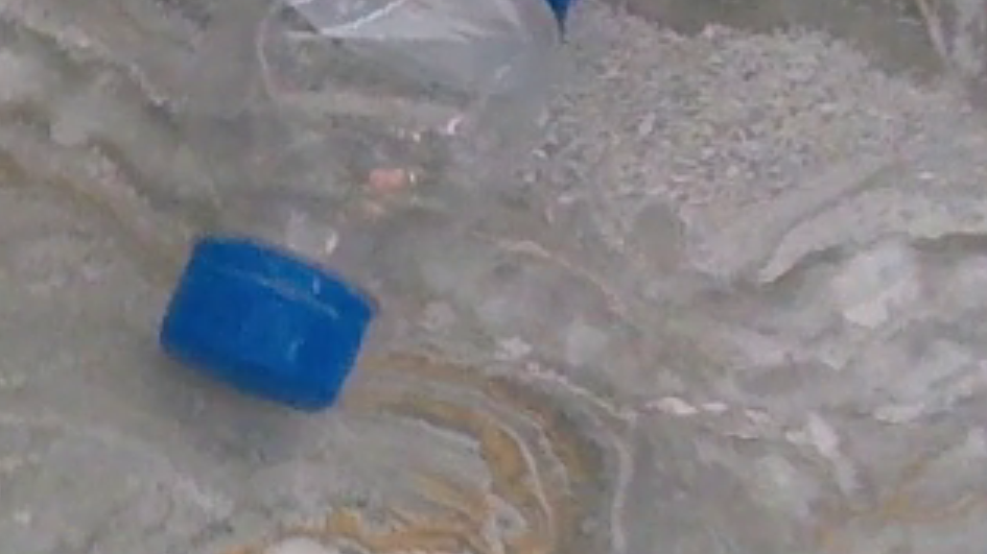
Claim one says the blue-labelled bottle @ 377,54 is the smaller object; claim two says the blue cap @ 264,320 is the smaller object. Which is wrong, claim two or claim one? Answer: Claim one
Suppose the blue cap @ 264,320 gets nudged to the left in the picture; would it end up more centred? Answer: No
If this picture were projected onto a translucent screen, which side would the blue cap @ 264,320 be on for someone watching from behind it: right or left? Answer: Right
